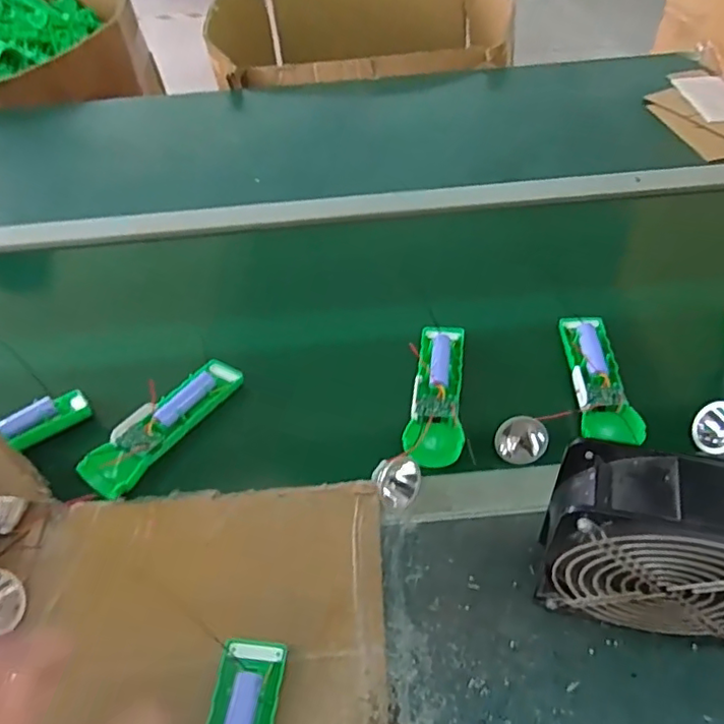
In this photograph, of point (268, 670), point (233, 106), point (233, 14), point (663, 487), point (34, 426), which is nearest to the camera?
point (663, 487)

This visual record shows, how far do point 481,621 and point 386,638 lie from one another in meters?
0.069

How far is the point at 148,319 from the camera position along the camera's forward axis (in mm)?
816

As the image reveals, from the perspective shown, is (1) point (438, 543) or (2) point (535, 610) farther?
(1) point (438, 543)

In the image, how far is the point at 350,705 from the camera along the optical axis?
0.376 metres

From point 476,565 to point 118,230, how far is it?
24.63 inches

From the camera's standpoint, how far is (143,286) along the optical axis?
2.666 feet

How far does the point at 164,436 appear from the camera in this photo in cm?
53.6

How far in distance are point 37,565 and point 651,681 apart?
0.454 m

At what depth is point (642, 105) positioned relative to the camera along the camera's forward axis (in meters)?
0.838

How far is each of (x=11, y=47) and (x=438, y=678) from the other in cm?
121.3

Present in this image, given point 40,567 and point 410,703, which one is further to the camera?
point 40,567

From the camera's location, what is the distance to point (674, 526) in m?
0.301

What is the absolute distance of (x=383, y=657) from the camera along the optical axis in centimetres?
39.5

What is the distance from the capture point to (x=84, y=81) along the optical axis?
3.652ft

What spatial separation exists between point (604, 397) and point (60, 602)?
0.463 m

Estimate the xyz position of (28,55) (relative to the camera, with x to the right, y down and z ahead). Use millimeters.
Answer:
(-559, -512, 1108)

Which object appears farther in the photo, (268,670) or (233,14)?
(233,14)

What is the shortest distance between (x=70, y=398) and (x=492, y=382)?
47.5 cm

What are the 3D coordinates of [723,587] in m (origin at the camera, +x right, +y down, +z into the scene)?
(0.207, 0.129, 0.318)

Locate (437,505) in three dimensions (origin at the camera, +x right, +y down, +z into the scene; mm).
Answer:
(64, 120, 482)

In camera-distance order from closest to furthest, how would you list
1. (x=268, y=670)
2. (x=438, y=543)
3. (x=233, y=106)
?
(x=268, y=670) < (x=438, y=543) < (x=233, y=106)

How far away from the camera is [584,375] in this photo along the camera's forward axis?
0.528m
